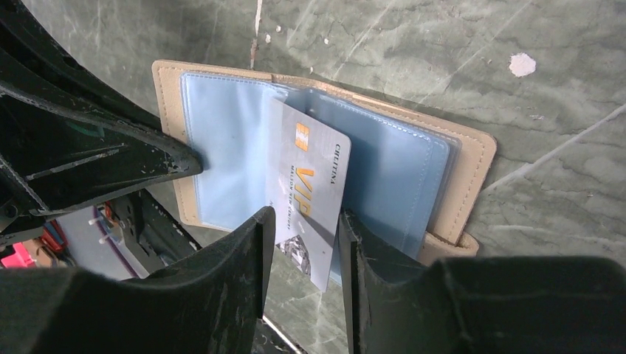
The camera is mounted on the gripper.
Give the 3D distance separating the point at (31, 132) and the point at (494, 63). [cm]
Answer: 20.3
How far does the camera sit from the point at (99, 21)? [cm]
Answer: 26.6
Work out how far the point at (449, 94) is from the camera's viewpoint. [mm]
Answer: 115
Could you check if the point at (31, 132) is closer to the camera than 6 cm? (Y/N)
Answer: N.
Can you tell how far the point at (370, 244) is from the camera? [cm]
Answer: 9.5
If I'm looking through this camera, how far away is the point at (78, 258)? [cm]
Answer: 66.3
